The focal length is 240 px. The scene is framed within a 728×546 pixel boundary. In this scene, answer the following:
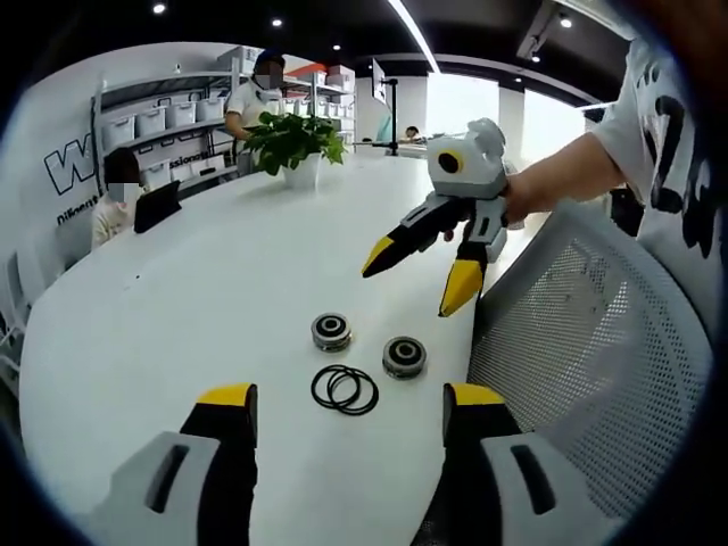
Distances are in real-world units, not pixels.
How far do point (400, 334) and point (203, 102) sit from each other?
98.44 inches

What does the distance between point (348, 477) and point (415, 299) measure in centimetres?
22.9

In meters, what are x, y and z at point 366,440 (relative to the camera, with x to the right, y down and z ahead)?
(0.005, 0.133, 0.164)

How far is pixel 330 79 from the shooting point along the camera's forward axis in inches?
122.98

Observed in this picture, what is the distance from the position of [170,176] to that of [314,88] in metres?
2.313

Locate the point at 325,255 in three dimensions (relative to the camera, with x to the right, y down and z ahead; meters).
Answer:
(-0.060, -0.038, 0.406)

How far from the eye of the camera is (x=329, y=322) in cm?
25.0

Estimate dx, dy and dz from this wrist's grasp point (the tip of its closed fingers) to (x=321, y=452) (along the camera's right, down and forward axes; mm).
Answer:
(-35, 81, 39)

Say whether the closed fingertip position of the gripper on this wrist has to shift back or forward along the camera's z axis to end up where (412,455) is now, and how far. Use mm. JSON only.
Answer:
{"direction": "forward", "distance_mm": 36}

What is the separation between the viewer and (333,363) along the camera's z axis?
23.1 cm

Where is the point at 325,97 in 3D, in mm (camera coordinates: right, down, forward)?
(-630, -3227, 3393)

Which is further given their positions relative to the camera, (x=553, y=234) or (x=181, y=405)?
(x=553, y=234)

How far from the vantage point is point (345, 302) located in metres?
0.309

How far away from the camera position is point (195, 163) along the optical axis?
183.4cm

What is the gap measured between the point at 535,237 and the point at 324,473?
330mm

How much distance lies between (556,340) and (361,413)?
0.192 metres

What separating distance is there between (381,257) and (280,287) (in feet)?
0.546

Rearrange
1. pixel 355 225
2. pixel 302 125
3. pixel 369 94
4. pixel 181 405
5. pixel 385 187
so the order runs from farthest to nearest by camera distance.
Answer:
pixel 369 94 → pixel 385 187 → pixel 302 125 → pixel 355 225 → pixel 181 405

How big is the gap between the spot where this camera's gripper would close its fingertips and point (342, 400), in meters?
0.097

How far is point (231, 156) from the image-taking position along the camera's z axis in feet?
7.577

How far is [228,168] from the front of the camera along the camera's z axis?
199.7 centimetres

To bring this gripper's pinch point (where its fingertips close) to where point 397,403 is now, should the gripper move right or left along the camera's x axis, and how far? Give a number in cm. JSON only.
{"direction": "right", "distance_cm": 2.9}

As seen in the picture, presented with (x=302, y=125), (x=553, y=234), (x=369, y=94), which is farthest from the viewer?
(x=369, y=94)

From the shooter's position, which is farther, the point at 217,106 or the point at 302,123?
the point at 217,106

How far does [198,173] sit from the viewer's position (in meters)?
1.901

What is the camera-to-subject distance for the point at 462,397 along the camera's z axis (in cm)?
8.6

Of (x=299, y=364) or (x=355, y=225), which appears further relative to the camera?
(x=355, y=225)
